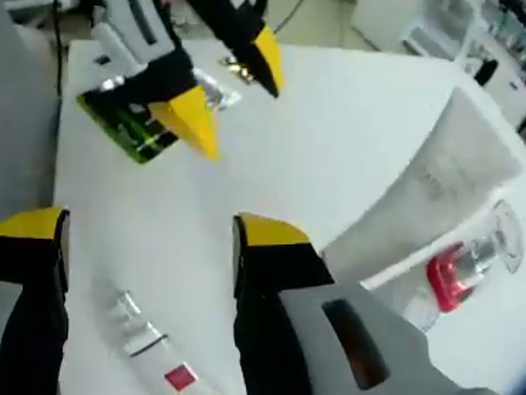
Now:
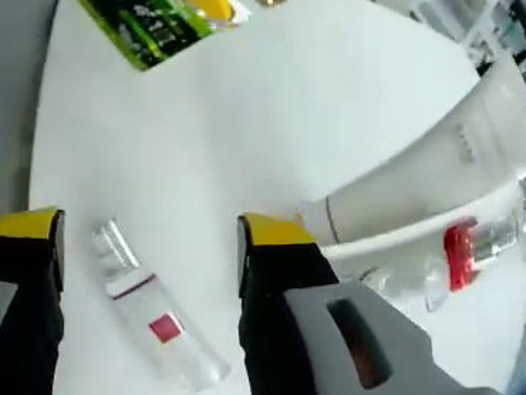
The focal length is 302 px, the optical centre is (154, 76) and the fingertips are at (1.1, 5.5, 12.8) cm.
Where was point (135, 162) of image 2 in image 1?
[143, 242]
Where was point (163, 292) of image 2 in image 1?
[176, 348]
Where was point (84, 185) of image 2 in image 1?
[99, 265]
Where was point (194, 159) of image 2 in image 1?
[195, 233]
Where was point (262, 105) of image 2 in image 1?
[255, 176]
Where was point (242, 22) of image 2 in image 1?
[230, 103]
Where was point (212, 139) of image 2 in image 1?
[210, 214]
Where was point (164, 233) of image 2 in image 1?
[173, 299]
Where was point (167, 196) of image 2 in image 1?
[173, 268]
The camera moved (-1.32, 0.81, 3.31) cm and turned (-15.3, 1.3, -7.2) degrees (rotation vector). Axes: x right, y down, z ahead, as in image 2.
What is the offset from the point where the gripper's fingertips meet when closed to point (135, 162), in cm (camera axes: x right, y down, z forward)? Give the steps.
Same point in image 1: (143, 242)
Lens distortion: too large to triangulate
Depth by eye ≈ 19.8 cm
Right of the camera ≈ -1.3 cm
Down from the camera ≈ 5.8 cm
From the fingertips = (right, down, depth) - fingertips = (-1.3, 5.8, 19.8) - (1.1, 5.5, 12.8) = (-2.4, 0.3, 7.0) cm
Is that point where the fingertips would close? no
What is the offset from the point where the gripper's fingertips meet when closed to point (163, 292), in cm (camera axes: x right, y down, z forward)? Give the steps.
Same point in image 1: (176, 348)
Lens distortion: too large to triangulate
Depth by eye ≈ 12.9 cm
Right of the camera ≈ 0.5 cm
Down from the camera ≈ 11.3 cm
From the fingertips = (right, down, depth) - fingertips = (0.5, 11.3, 12.9) - (1.1, 5.5, 12.8) = (-0.6, 5.8, 0.1) cm
Is that point where the fingertips would close? no
